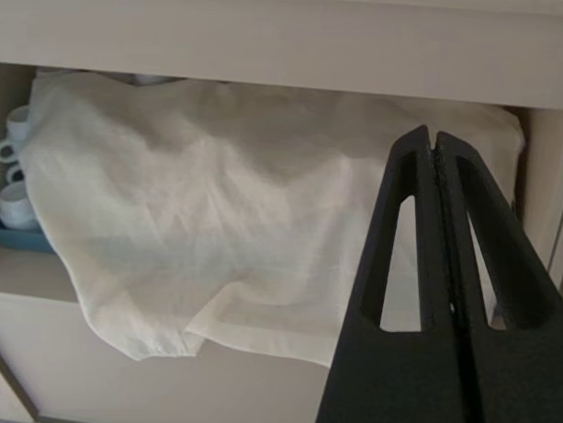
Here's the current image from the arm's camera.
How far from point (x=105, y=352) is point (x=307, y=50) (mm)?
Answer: Close to 647 mm.
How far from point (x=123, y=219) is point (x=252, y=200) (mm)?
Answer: Close to 200 mm.
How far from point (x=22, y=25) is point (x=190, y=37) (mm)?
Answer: Close to 167 mm.
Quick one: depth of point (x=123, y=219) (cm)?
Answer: 89.4 cm from the camera.
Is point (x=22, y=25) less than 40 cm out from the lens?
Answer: No.
